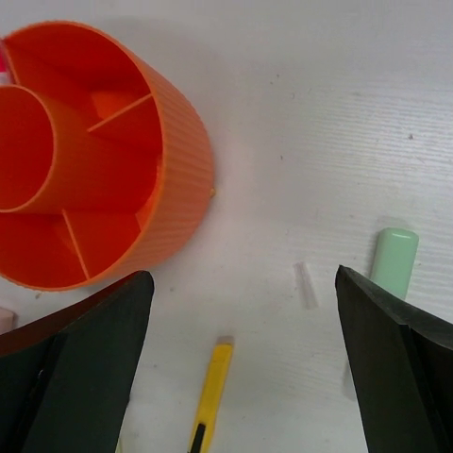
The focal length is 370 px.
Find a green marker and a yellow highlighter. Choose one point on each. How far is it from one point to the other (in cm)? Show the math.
Green marker: at (398, 244), depth ≈ 23.3 cm
Yellow highlighter: at (203, 428), depth ≈ 27.5 cm
Gap in the image plane ≈ 18.9 cm
Depth gap = 27.5 - 23.3 = 4.2 cm
Distance = √(gap in the image plane² + depth gap²) = √(18.9² + 4.2²) = 19.4 cm
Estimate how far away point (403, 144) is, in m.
0.25
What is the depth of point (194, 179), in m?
0.22
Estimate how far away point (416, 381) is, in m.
0.07
